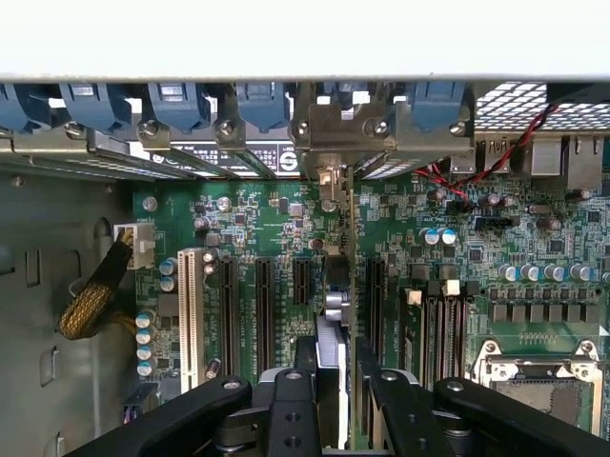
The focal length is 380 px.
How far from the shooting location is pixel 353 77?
5.8cm

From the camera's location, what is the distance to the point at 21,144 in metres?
0.10

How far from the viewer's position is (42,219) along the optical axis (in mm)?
150

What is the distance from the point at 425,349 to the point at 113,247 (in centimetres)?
17.1

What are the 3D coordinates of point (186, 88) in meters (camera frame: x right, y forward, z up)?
(-0.027, 0.084, 0.033)

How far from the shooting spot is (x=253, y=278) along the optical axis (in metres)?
0.21

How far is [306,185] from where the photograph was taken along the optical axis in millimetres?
209

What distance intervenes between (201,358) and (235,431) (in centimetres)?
12.4

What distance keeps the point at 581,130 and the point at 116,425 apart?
0.912ft

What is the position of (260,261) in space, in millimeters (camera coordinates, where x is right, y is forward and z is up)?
(-24, 204, -15)

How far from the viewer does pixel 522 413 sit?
0.285ft

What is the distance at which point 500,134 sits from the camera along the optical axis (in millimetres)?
177

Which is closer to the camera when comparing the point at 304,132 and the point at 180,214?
the point at 304,132

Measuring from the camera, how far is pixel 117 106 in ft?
0.29

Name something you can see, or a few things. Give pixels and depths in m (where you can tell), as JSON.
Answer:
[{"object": "green motherboard", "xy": [458, 267], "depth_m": 0.212}, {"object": "gpu", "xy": [336, 285]}, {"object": "blue slot clips", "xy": [181, 100], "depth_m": 0.085}]

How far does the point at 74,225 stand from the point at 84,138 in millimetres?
87

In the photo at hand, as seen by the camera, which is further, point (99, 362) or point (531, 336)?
point (531, 336)

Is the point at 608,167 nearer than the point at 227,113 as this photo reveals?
No
